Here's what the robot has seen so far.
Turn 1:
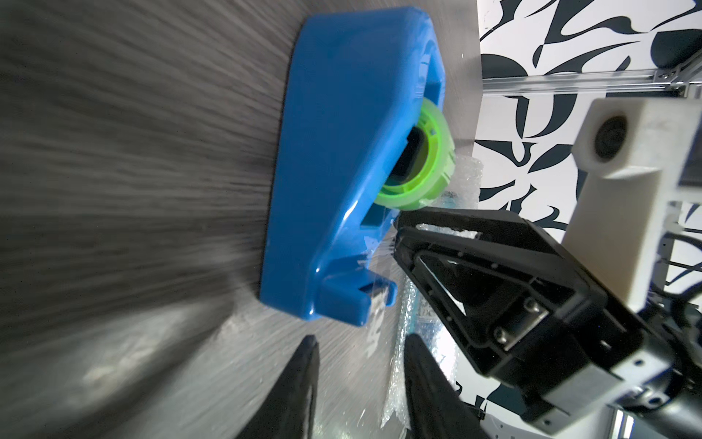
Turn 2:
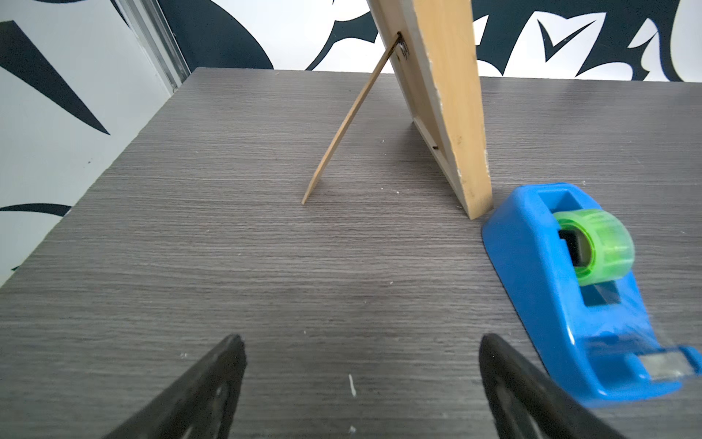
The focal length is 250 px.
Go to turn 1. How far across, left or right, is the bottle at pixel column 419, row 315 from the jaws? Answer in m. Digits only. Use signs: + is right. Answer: 0.075
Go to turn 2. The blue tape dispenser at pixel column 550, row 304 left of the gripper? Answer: Nope.
